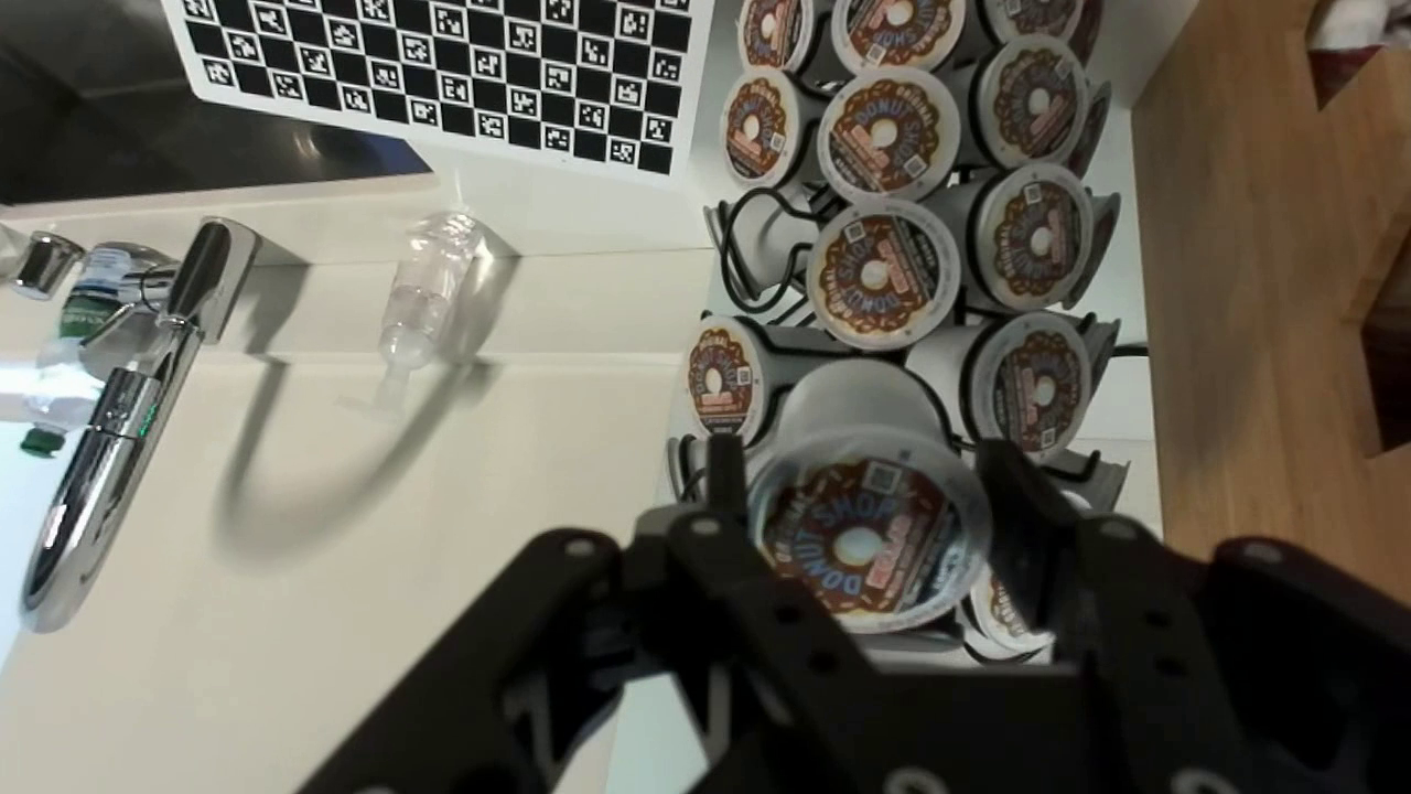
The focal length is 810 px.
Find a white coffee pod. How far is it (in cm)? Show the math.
Location: (884, 266)
Endpoints: (807, 275), (960, 275)
Apparent size = 960 - 807 = 153 px
Real size: about 4.9 cm
Distance from the camera = focal length * real size / apparent size = 810 * 4.9 / 153 = 25.9 cm
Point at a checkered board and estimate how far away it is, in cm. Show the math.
Location: (546, 81)
Endpoints: (194, 91), (698, 91)
Apparent size = 698 - 194 = 504 px
Real size: about 30.2 cm
Distance from the camera = focal length * real size / apparent size = 810 * 30.2 / 504 = 48.5 cm
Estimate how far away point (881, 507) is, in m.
0.148
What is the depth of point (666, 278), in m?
0.690
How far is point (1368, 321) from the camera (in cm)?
27.7
